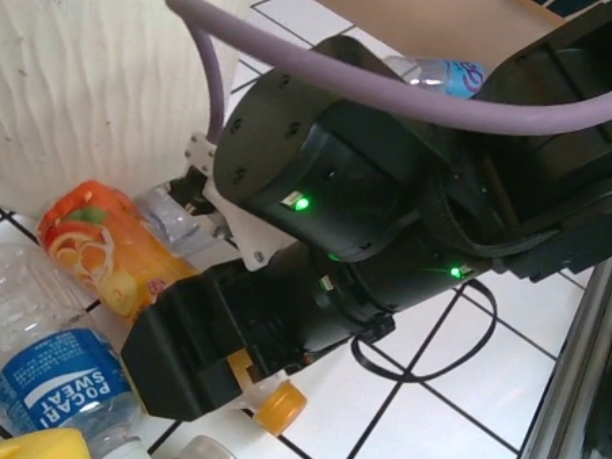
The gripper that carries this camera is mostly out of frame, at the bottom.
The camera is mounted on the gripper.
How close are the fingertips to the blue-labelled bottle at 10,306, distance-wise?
~0.312 metres.

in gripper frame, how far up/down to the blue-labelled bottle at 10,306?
0.098 metres down.

